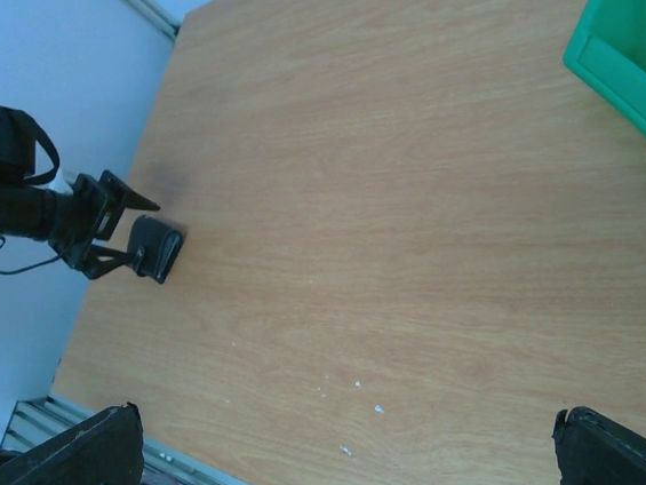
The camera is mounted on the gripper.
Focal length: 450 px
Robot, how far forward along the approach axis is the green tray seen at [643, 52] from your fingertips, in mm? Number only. 298
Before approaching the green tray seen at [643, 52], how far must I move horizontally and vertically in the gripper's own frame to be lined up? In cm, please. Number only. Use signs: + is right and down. 21.8, -7.5
